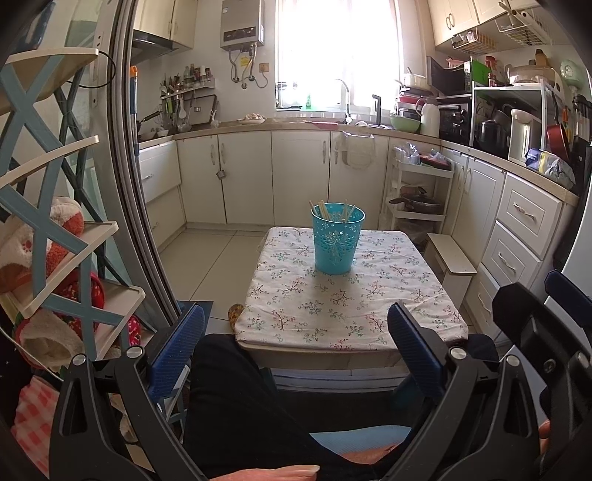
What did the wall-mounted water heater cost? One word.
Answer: Unknown
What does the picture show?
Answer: A kitchen with white cabinets and a cloth-covered table holding a turquoise container of sticks, with dark gripper parts in the foreground.
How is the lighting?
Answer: Bright daylight comes through the window, which looks overexposed.
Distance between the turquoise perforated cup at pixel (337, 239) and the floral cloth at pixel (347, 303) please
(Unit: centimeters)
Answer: ~15.1 centimetres
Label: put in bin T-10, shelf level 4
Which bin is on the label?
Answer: The label says bin T-10.
